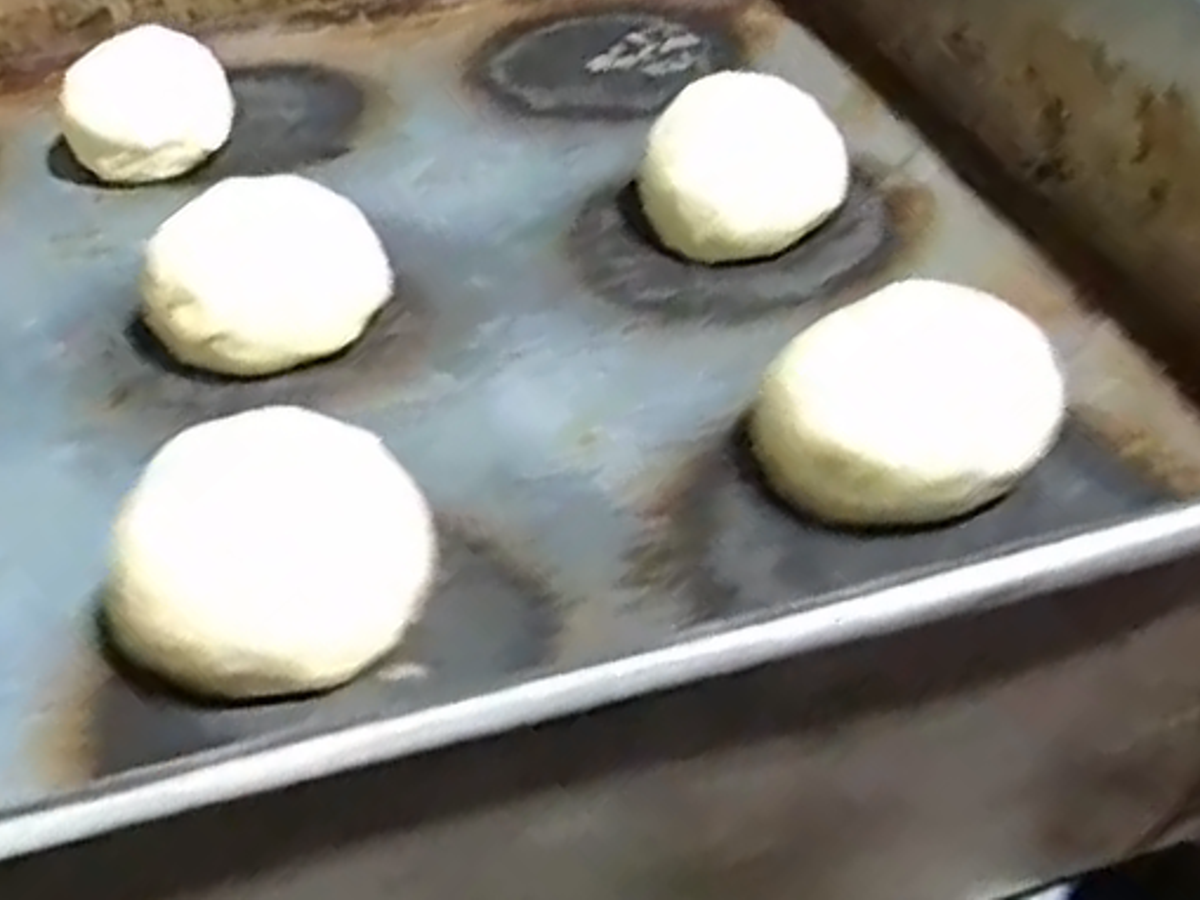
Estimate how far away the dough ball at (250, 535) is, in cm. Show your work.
Endpoints: (109, 552), (437, 552)
Physical size ≈ 5.8 cm
Apparent size = 437 - 109 = 328 px
Focal length ≈ 1430 px
Depth = focal length · physical size / apparent size = 1430 · 5.8 / 328 = 25.3 cm
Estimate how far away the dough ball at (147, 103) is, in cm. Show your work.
Endpoints: (58, 103), (234, 103)
Physical size ≈ 5.1 cm
Apparent size = 234 - 58 = 176 px
Depth = focal length · physical size / apparent size = 1430 · 5.1 / 176 = 41.4 cm
